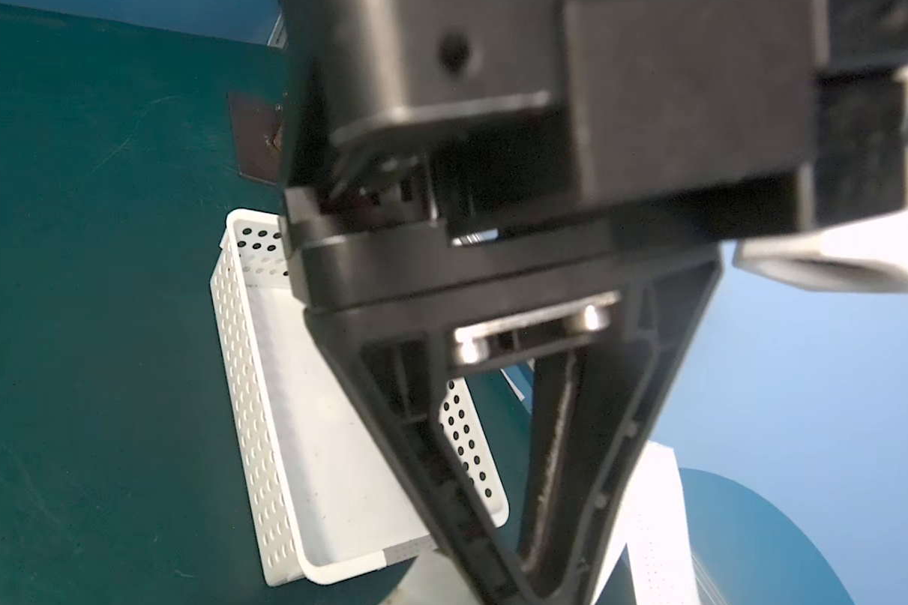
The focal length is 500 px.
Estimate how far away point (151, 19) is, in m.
0.654
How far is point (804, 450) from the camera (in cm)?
50.4
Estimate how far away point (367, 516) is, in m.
0.479
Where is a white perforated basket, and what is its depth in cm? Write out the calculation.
Location: (334, 515)
Opposite edges: (213, 276), (356, 574)
Apparent size = sqrt((356 - 213)^2 + (574 - 276)^2) = 331 px
Physical size: about 29.1 cm
Depth = focal length * physical size / apparent size = 500 * 29.1 / 331 = 44.0 cm
